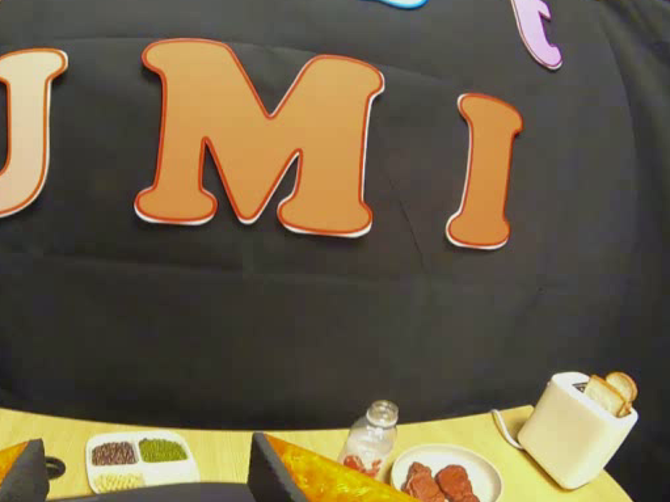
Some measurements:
Range to the spot at (411,468)? Answer in a sentence. The distance between the lens and the spot at (411,468) is 607 millimeters.
From the camera's point of view, which is nearer: the spot at (384,384) or the spot at (11,34)? Answer in a sentence. Comparing the spot at (384,384) with the spot at (11,34), the nearer to the camera is the spot at (11,34).
What depth does the camera see the spot at (113,315) at? Answer in a sentence. The camera is separated from the spot at (113,315) by 596 millimeters.
